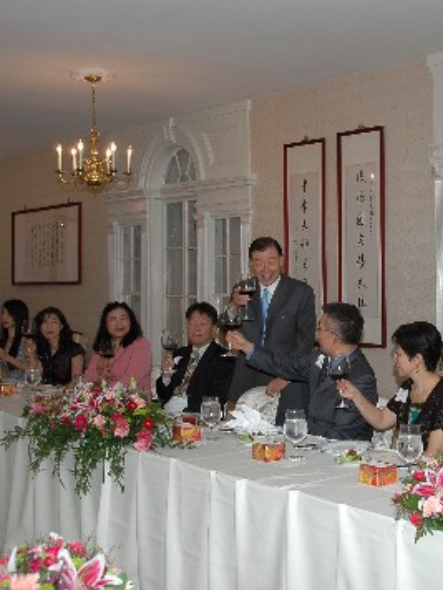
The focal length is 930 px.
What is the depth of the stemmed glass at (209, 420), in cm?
401.6
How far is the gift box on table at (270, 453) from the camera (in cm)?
356.6
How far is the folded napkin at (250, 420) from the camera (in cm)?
423.8
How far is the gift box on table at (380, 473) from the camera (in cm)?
313.2
